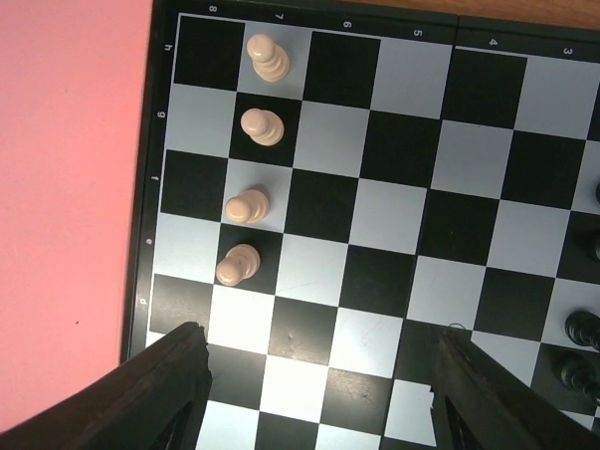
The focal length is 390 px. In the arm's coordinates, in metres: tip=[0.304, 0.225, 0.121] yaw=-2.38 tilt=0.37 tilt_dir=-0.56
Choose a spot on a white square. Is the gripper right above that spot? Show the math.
White square: pixel (388, 208)
Where the gripper would land: (342, 263)
Error right in the picture ≈ 0.021 m
Error up in the picture ≈ 0.027 m
Picture right, in the arm's axes = (cos(yaw), sin(yaw)) = (cos(-2.38), sin(-2.38)) = (-0.724, -0.690)
Picture up, in the arm's axes = (-sin(yaw), cos(yaw)) = (0.690, -0.724)
Move = error right * picture right + error up * picture up = 0.021 * (-0.724, -0.690) + 0.027 * (0.690, -0.724) = (0.003, -0.034) m
New position = tip + move = (0.304, 0.225) + (0.003, -0.034) = (0.307, 0.191) m
Distance to move = sqrt(0.003^2 + (-0.034)^2) = 0.034 m
Lined up (within 0.02 m)? 0.034 >= 0.02, so no
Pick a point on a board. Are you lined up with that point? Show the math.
Board: pixel (450, 143)
Where the gripper would land: (342, 263)
Error right in the picture ≈ 0.048 m
Error up in the picture ≈ 0.056 m
Picture right, in the arm's axes = (cos(yaw), sin(yaw)) = (cos(-2.38), sin(-2.38)) = (-0.724, -0.690)
Picture up, in the arm's axes = (-sin(yaw), cos(yaw)) = (0.690, -0.724)
Move = error right * picture right + error up * picture up = 0.048 * (-0.724, -0.690) + 0.056 * (0.690, -0.724) = (0.004, -0.074) m
New position = tip + move = (0.304, 0.225) + (0.004, -0.074) = (0.308, 0.151) m
Distance to move = sqrt(0.004^2 + (-0.074)^2) = 0.074 m
Lined up (within 0.02 m)? 0.074 >= 0.02, so no
